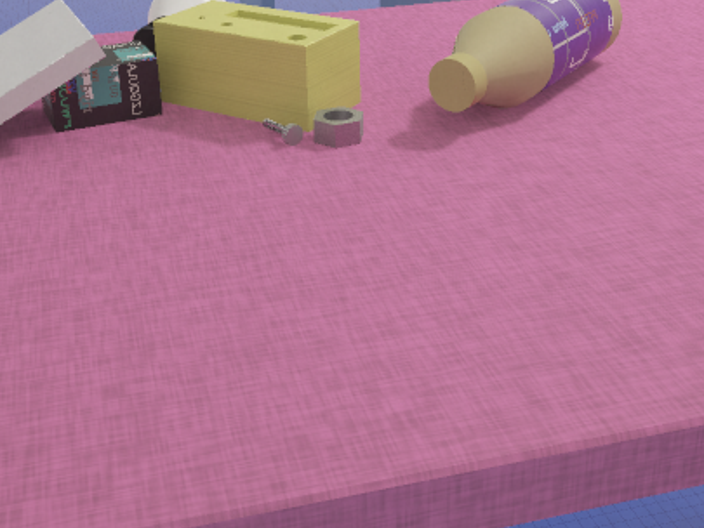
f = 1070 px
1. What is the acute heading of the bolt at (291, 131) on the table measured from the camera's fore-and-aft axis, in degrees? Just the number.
40
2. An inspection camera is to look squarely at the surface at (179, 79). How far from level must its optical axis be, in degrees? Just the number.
0
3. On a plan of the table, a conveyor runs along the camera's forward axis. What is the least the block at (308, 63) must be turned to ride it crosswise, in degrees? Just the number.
31
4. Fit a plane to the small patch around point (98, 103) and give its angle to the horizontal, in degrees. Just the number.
90
